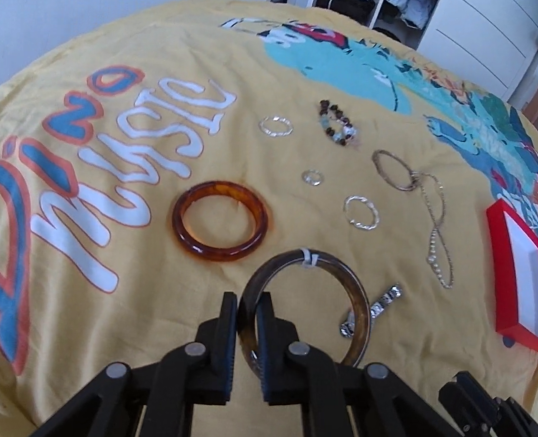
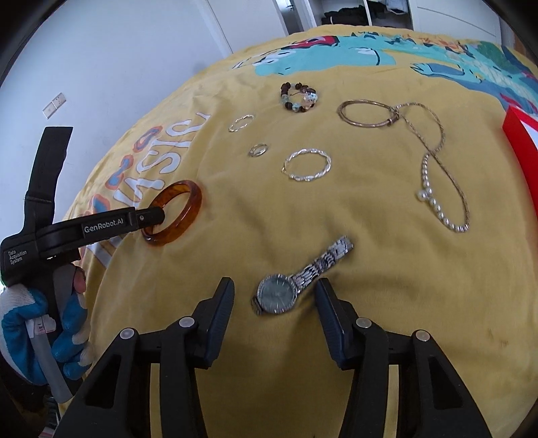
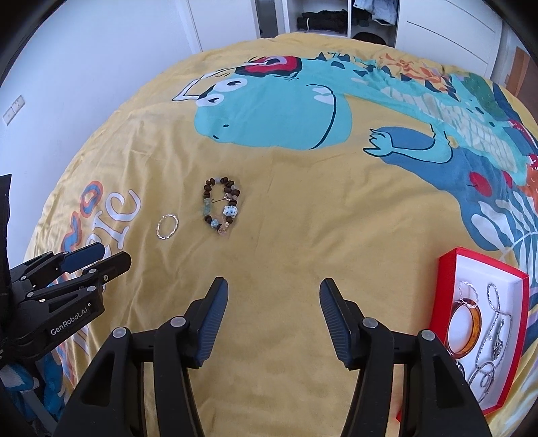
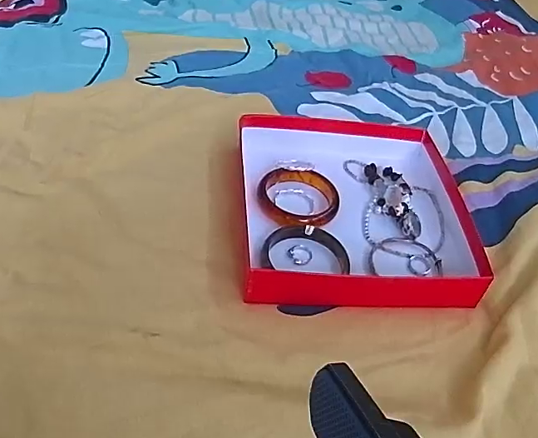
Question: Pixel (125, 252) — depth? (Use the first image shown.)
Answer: 15.9cm

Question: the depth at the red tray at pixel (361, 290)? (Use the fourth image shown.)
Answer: 37.9cm

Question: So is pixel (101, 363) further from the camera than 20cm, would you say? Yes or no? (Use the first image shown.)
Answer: no

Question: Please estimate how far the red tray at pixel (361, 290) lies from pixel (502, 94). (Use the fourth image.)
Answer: 46.5cm

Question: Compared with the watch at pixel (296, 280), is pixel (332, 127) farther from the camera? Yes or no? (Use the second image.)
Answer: yes

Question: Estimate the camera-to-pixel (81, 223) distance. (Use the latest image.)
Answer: 42.4cm

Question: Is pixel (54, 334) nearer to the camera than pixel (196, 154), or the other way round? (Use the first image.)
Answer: pixel (54, 334)

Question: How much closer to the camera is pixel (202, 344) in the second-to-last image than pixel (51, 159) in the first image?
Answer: 11.6cm

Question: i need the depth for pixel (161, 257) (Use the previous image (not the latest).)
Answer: 23.9cm

